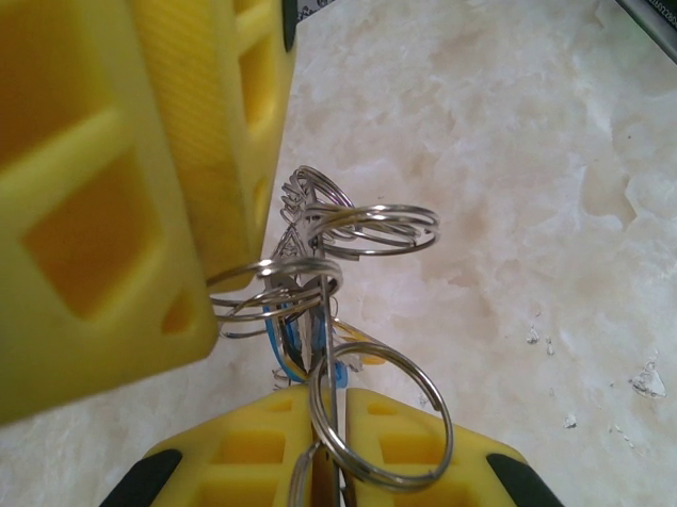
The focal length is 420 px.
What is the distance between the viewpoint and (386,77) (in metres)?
0.386

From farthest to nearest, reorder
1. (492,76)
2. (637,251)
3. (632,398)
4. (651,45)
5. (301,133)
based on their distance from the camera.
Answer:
(301,133), (492,76), (651,45), (637,251), (632,398)

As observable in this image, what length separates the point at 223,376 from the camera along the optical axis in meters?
0.330

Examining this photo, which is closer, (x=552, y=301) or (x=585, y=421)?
(x=585, y=421)

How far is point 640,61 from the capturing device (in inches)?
11.10

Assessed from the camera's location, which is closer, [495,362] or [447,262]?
[495,362]

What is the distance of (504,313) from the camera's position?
255 mm

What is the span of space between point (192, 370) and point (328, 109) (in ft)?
0.880

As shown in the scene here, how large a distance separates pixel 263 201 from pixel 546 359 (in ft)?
0.739

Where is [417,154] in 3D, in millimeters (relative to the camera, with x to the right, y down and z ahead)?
(62, -78, 334)

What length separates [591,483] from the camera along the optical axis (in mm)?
205

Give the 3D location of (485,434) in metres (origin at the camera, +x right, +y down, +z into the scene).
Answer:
(0.082, 0.101, 0.234)

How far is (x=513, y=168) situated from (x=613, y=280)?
9.8 cm

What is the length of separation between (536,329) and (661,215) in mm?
95

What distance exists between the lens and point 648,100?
0.269 meters

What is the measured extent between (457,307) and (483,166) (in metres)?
0.106

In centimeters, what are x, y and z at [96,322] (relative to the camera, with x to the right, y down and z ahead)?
(-2.0, 0.6, 3.4)

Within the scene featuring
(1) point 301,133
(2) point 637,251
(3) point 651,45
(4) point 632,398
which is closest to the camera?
(4) point 632,398

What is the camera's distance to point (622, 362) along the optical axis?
21.9cm

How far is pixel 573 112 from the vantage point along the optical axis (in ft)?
0.948

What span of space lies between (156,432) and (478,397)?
0.257 meters

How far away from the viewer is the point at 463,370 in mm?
253

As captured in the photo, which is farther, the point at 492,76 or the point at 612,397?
the point at 492,76
